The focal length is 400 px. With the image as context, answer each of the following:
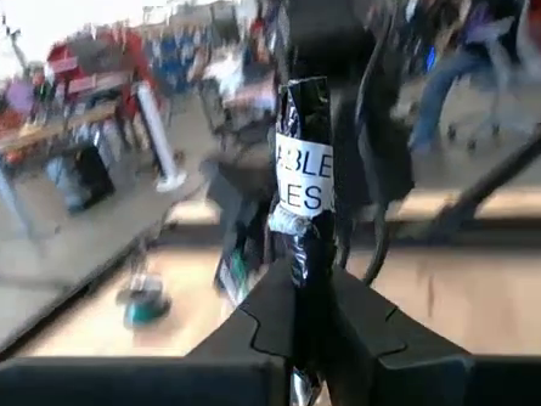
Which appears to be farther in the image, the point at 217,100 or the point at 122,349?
the point at 217,100

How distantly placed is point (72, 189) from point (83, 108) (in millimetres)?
718

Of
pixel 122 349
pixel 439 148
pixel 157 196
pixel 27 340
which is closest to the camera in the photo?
pixel 122 349

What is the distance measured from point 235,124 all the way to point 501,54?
2395mm

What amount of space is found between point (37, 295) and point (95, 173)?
1.469m

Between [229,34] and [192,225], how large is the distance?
13.678ft

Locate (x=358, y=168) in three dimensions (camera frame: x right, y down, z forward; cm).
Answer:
(5.5, -2.2, 24.7)

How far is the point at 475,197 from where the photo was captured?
0.490 metres

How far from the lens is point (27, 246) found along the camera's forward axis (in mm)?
2933

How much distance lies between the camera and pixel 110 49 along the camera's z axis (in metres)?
3.732

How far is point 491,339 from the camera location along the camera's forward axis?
37.5 centimetres

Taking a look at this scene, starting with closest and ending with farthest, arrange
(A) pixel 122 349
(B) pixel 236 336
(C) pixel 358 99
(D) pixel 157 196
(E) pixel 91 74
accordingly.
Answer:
(B) pixel 236 336 < (C) pixel 358 99 < (A) pixel 122 349 < (D) pixel 157 196 < (E) pixel 91 74

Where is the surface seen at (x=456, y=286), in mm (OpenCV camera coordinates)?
(218, 98, 458)

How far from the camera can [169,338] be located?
1.590ft

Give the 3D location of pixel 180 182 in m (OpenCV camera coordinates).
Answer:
(-0.792, -0.176, 3.473)

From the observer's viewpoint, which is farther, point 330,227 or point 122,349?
point 122,349

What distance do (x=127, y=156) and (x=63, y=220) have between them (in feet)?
3.421

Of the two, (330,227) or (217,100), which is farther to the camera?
(217,100)

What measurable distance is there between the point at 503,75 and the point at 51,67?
3.640m

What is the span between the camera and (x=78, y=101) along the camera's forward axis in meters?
3.539

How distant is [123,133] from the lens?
404.6 centimetres

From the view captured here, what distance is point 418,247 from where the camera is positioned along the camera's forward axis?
550mm

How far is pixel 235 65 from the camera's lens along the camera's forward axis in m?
3.731
